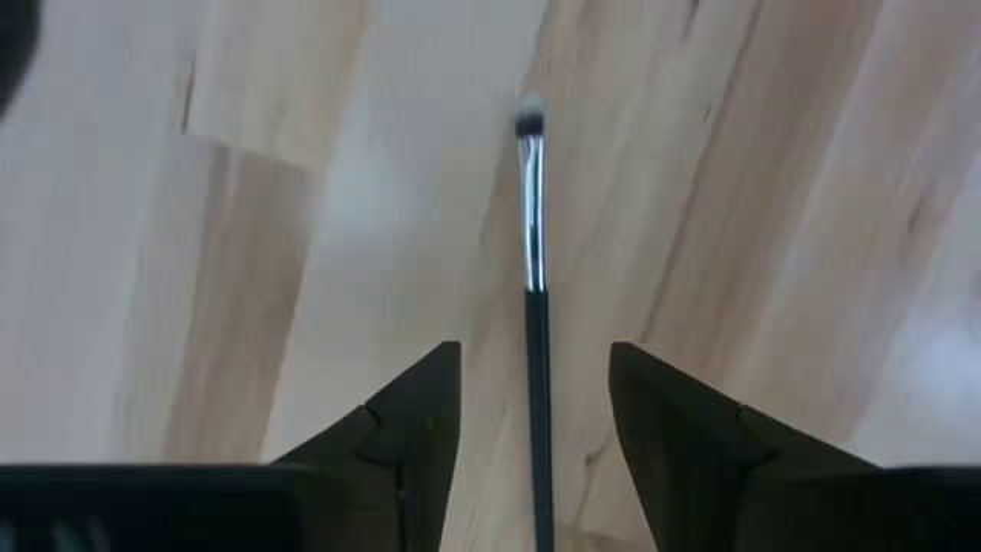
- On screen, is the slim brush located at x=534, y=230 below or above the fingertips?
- above
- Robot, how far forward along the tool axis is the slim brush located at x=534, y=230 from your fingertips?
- approx. 3.6 cm
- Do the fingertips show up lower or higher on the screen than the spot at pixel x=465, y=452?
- higher
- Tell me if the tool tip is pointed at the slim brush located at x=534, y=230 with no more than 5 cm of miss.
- yes
